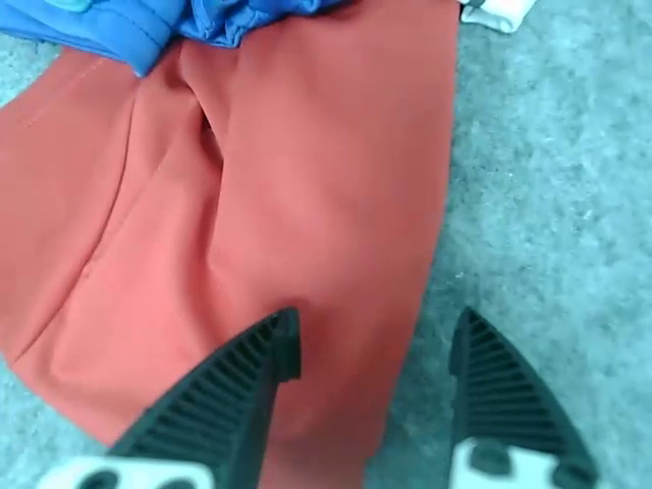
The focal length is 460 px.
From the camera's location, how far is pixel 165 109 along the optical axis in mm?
162

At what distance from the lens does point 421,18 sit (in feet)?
0.512

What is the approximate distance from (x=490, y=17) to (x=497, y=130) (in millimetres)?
41

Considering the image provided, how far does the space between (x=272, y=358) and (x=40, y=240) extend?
10.4cm

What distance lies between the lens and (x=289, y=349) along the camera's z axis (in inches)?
4.54

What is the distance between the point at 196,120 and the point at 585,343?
0.485 feet

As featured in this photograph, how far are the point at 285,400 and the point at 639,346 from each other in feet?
0.361

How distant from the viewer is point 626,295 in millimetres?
146

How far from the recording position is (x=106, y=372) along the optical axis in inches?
5.81

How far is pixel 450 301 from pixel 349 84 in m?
0.080

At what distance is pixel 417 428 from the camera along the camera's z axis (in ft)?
0.471

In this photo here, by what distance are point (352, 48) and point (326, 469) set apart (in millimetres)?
136

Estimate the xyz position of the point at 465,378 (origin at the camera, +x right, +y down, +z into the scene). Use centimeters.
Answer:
(3.3, 3.1, 10.7)

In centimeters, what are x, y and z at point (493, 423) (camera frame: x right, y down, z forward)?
(3.4, 3.6, 9.3)

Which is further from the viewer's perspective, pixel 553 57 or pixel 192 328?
pixel 553 57

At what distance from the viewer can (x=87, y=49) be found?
16.9 cm

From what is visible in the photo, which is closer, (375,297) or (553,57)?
(375,297)

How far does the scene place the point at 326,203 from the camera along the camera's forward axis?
0.145 metres

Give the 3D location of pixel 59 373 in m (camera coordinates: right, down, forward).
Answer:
(-0.086, 0.041, 0.149)

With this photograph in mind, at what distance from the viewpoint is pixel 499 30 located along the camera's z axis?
0.174m
